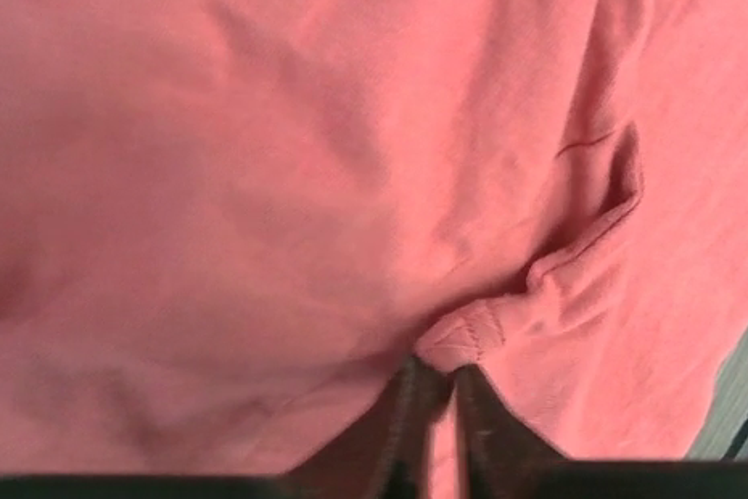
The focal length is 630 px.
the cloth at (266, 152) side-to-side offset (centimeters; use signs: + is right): -3
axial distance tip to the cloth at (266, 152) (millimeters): 16
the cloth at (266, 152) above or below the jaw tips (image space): above
